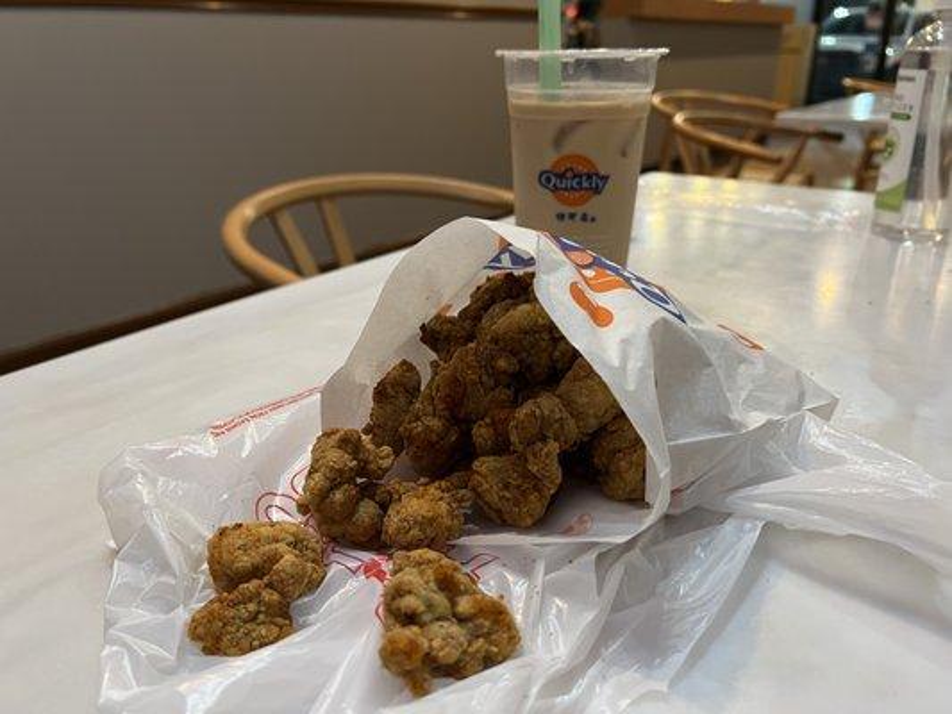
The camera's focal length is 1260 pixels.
Before I do anything, I need to know how wide the chicken piece on bag near (442, 622) is. -> 0.041m
Quick one: the chicken piece on bag near (442, 622) or the clear plastic cup near (579, 140), which is farther out from the camera? -> The clear plastic cup
Distance between the chicken piece on bag near (442, 622) and the clear plastic cup near (579, 140) please -> 0.318m
